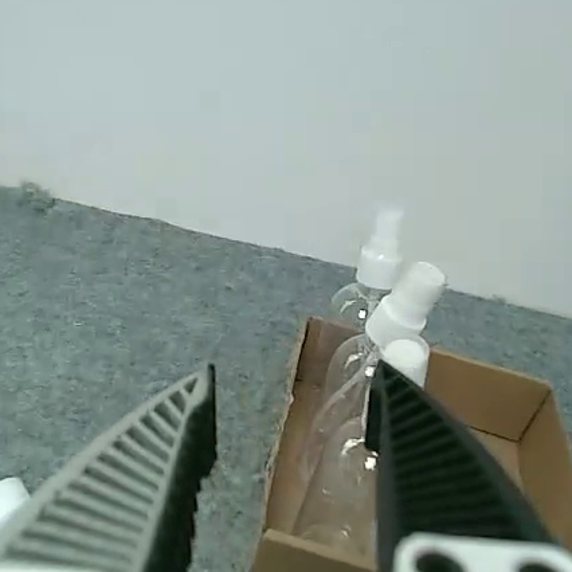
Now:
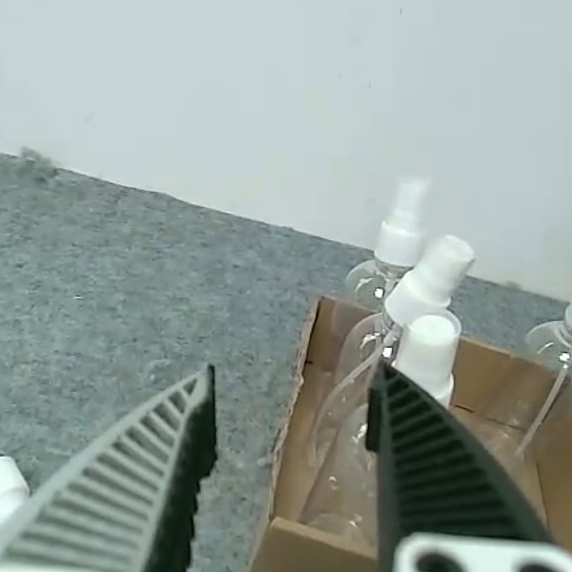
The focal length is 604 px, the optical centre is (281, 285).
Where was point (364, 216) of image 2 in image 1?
[352, 237]
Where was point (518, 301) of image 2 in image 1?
[504, 314]
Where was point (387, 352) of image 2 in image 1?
[369, 371]
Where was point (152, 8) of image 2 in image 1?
[143, 46]
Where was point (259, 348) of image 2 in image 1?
[253, 367]
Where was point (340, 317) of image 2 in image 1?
[327, 337]
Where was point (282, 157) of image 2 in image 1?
[271, 183]
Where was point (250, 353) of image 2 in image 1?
[244, 373]
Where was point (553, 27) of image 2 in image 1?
[524, 55]
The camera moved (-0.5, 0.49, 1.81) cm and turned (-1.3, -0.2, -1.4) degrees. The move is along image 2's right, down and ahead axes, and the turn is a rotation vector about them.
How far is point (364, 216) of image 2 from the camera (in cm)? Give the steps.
Same point in image 1: (352, 237)
Lens distortion: small
With the camera's turn undone = (352, 237) rotated by (1.3, 0.2, 1.4) degrees = (356, 225)
Shift in y = 225 - 216 = 9 px, too small to triangulate
Depth by eye: about 49.7 cm
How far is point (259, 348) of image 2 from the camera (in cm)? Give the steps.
Same point in image 1: (253, 367)
Lens distortion: small
With the camera's turn undone = (253, 367) rotated by (1.3, 0.2, 1.4) degrees = (253, 352)
Shift in x = 253 - 259 = -6 px, too small to triangulate
Depth by eye: about 38.2 cm
